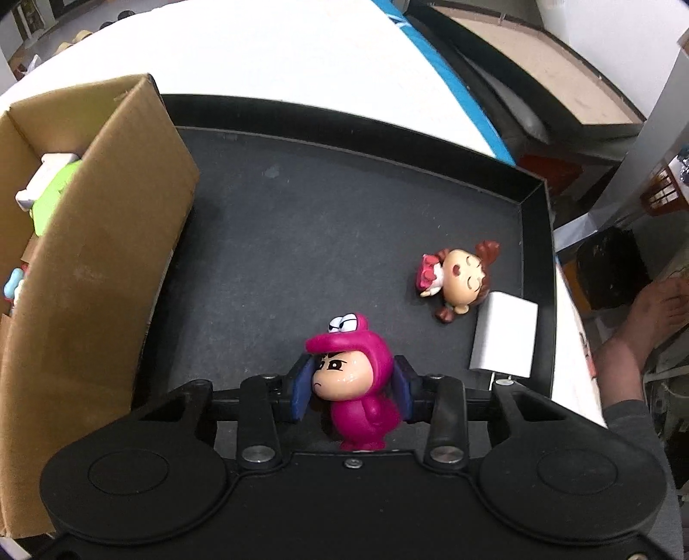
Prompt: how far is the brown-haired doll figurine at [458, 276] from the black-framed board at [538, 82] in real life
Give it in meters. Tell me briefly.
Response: Estimated: 0.296 metres.

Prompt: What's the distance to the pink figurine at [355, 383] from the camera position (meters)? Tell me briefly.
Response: About 0.117 metres.

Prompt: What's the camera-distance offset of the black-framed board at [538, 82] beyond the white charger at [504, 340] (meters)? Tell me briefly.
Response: The gap is 0.101 metres.

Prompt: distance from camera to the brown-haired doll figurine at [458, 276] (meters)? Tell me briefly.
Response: Roughly 0.166 metres from the viewpoint.

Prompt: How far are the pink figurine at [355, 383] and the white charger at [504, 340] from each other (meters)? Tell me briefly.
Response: About 0.101 metres apart.

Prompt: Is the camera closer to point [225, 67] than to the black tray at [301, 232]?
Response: Nope

